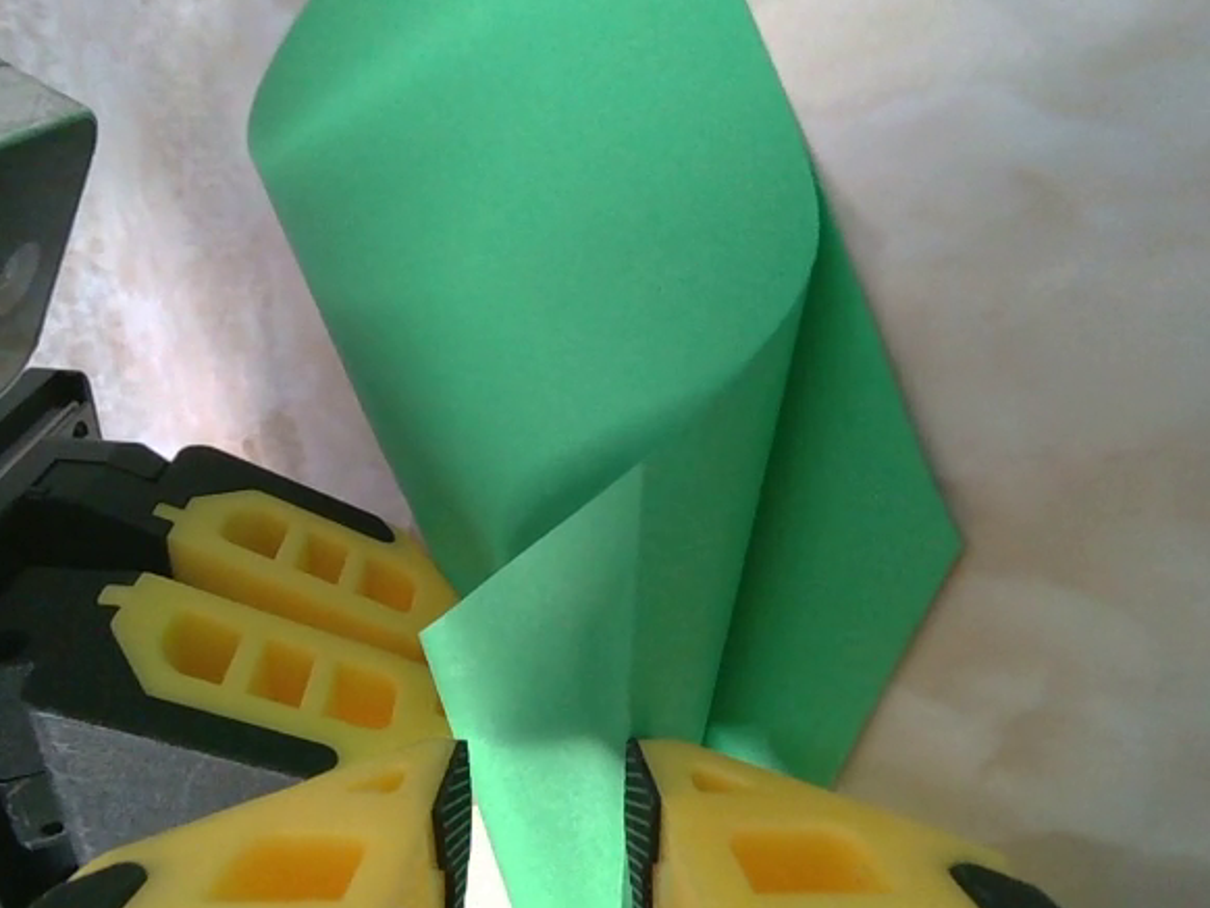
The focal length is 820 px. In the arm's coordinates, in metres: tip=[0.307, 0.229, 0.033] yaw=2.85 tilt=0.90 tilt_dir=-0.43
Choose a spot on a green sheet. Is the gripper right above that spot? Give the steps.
Green sheet: pixel (537, 171)
Going straight down, the gripper lands at: (589, 757)
Offset right in the image ≈ -0.029 m
Offset up in the image ≈ 0.065 m
Image right, in the arm's axes = (cos(yaw), sin(yaw)) = (cos(2.85), sin(2.85)) = (-0.958, 0.287)
Image up, in the arm's axes = (-sin(yaw), cos(yaw)) = (-0.287, -0.958)
Move = offset right * image right + offset up * image up = -0.029 * (-0.958, 0.287) + 0.065 * (-0.287, -0.958) = (0.009, -0.071) m
Goal = tip + move = (0.307, 0.229) + (0.009, -0.071) = (0.316, 0.158) m
Distance to move = sqrt(0.009^2 + (-0.071)^2) = 0.072 m
Lined up (within 0.02 m)? 0.072 >= 0.02, so no
